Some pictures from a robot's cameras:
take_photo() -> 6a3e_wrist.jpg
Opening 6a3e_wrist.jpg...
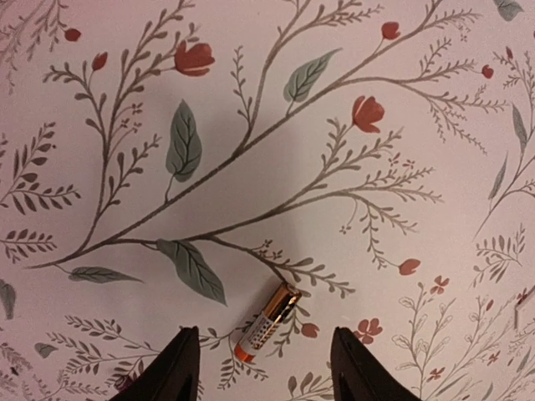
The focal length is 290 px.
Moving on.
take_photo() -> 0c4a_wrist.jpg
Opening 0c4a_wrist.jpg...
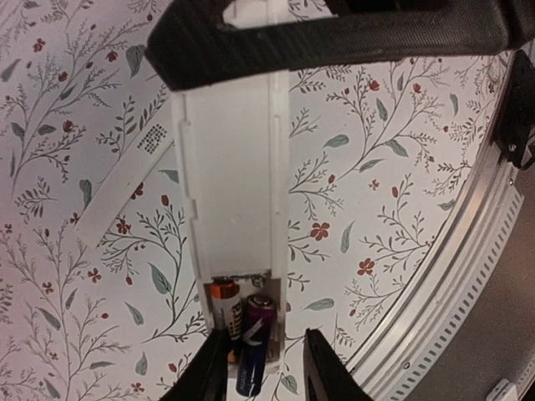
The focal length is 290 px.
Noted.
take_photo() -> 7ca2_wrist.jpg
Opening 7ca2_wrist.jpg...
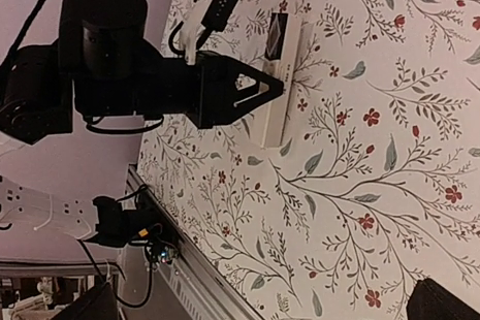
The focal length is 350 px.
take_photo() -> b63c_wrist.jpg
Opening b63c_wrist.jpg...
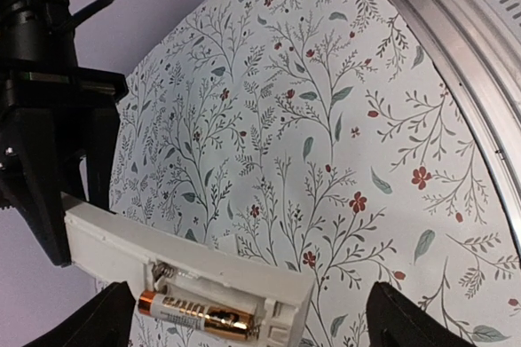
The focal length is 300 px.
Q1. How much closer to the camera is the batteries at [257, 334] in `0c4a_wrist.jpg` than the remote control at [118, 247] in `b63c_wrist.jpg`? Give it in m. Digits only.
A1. 0.021

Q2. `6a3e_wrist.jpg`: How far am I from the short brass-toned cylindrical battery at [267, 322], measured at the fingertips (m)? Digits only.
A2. 0.020

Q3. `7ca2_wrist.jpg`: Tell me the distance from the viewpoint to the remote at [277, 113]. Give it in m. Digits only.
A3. 0.404

